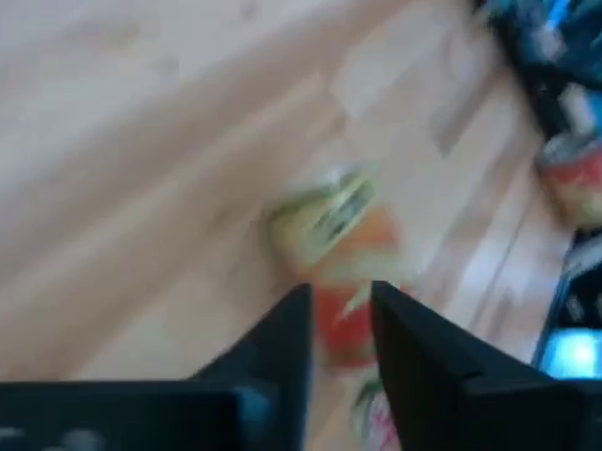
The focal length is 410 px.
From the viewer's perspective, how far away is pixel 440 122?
0.392m

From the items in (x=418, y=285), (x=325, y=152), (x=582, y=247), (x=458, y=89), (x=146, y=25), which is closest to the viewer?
(x=146, y=25)

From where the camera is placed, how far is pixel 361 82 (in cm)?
33.1

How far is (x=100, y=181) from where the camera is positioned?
0.663 ft

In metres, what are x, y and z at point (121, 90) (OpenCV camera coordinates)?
(-0.095, -0.071, 0.215)

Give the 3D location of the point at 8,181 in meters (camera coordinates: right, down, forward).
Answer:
(-0.130, -0.020, 0.179)

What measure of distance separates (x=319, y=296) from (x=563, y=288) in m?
0.408

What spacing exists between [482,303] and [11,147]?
0.381 metres

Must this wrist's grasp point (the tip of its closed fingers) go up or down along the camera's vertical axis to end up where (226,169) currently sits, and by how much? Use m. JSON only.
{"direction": "up", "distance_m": 0.054}

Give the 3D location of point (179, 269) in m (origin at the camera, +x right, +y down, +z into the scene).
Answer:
(-0.065, 0.024, 0.219)

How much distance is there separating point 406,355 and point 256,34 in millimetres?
256

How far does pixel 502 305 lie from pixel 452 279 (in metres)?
0.087

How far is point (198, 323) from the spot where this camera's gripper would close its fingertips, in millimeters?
133

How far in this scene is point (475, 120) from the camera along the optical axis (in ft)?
1.418

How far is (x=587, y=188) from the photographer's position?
477 mm

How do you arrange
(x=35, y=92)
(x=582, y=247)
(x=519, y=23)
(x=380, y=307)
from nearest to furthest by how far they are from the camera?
1. (x=380, y=307)
2. (x=35, y=92)
3. (x=519, y=23)
4. (x=582, y=247)

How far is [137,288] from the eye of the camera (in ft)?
0.669

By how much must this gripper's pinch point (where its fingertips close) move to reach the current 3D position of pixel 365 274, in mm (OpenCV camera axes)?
(26, 8, 123)

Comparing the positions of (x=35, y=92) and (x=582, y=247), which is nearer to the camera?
(x=35, y=92)

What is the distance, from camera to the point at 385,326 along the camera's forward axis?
0.289 feet

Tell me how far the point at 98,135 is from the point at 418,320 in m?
0.187

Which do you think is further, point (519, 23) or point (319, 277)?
point (519, 23)

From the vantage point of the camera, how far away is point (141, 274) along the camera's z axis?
0.677ft

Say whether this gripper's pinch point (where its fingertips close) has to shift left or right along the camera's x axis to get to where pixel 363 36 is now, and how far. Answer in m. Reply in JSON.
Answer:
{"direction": "right", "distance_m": 0.041}

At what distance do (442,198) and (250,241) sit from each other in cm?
20.6

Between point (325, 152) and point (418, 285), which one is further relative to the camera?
point (418, 285)

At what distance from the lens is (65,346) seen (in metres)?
0.182
